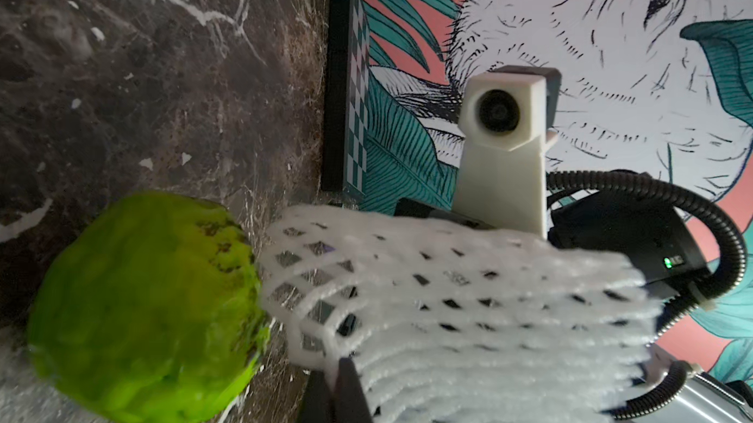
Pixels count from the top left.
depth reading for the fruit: 101 millimetres
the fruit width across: 68 millimetres
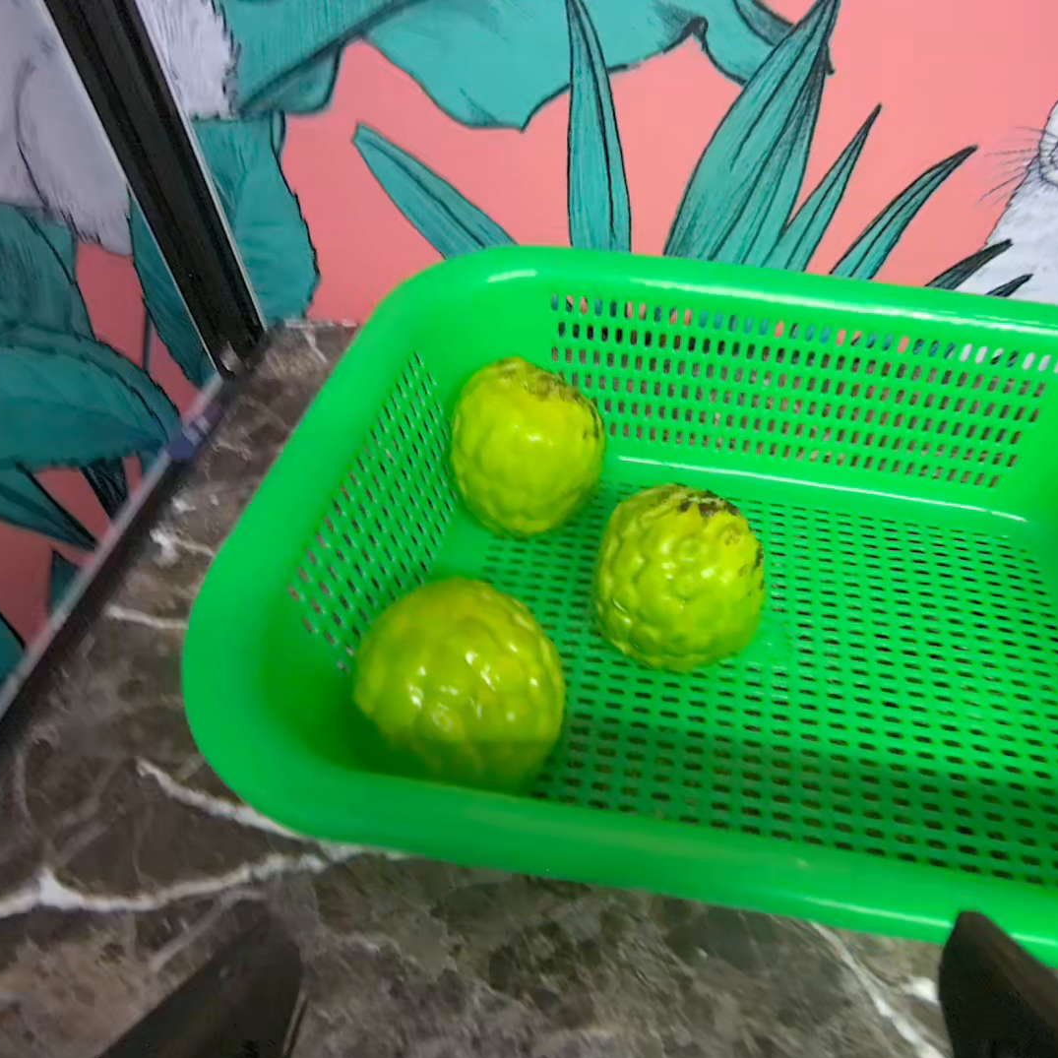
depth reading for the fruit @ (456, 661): 209 millimetres
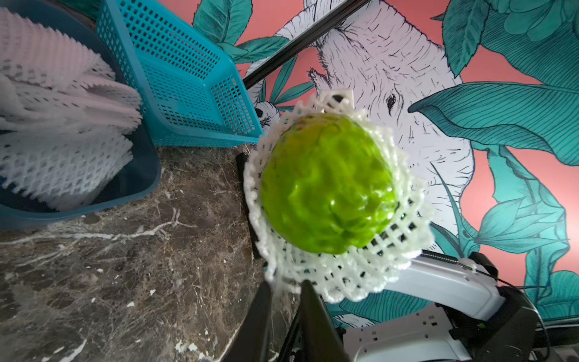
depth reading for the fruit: 87 millimetres
